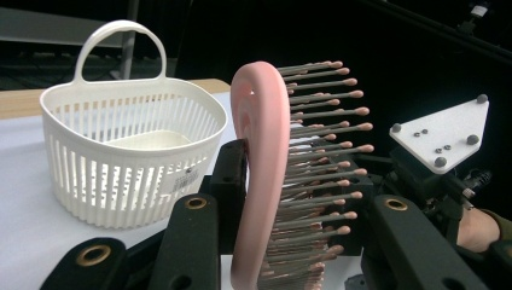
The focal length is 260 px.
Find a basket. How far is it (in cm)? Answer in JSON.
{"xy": [134, 129], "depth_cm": 30.7}
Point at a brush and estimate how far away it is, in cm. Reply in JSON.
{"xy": [292, 262], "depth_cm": 8.3}
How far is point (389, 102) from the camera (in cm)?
121.1
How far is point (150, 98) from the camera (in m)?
0.294
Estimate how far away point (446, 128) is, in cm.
20.1
